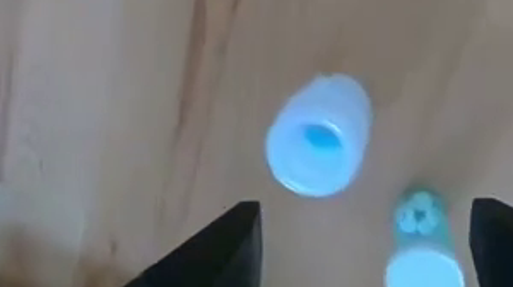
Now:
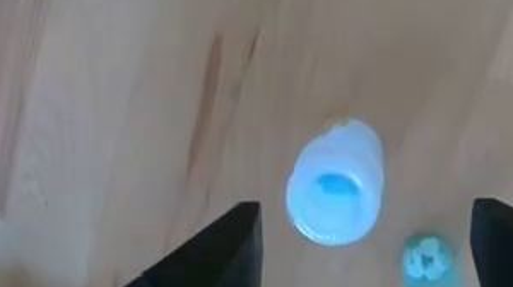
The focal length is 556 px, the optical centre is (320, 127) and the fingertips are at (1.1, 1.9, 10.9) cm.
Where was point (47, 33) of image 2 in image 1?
out of view
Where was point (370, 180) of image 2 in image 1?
[355, 132]
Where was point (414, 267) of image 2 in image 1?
[406, 222]
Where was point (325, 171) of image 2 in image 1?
[305, 121]
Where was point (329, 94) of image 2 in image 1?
[315, 48]
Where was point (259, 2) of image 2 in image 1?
out of view
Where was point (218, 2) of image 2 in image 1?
out of view
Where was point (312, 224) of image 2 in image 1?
[294, 176]
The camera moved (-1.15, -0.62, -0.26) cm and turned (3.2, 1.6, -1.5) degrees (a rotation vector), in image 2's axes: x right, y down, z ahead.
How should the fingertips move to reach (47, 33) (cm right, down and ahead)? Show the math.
In image 1: out of view, so can't triangulate
Depth by eye ≈ 25.0 cm
Right of the camera = (x − centre x) × depth / focal length = (47 − 320) × 25.0 / 556 = -12.3 cm
Down from the camera = (y − centre y) × depth / focal length = (33 − 127) × 25.0 / 556 = -4.2 cm
From the fingertips = (right, down, depth) − fingertips = (-12.3, -4.2, 25.0) − (1.1, 1.9, 10.9) = (-13.4, -6.1, 14.1) cm
If I closed now, would that point be between the fingertips? no
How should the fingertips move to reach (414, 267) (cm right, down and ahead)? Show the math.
In image 1: (406, 222)
Lens distortion: small
With the camera's turn undone = (406, 222) rotated by (-3.2, -1.6, 1.5) degrees = (388, 256)
Shift in x = 388 − 414 = -26 px
Pixels from centre = 388 − 320 = 68 px
Depth = (focal length × move right − pixels from centre × move ahead) / shift = (556 × (-1.15) − 68 × (-0.26)) / (-26) = (-639.4 − (-17.68)) / (-26) = -621.72 / (-26) = 23.9 cm
Right of the camera = (x − centre x) × depth / focal length = (414 − 320) × 23.9 / 556 = 4.0 cm
Down from the camera = (y − centre y) × depth / focal length = (267 − 127) × 23.9 / 556 = 6.0 cm
From the fingertips = (right, down, depth) − fingertips = (4.0, 6.0, 23.9) − (1.1, 1.9, 10.9) = (2.9, 4.1, 13.0) cm
If I closed now, would that point be between the fingertips? no
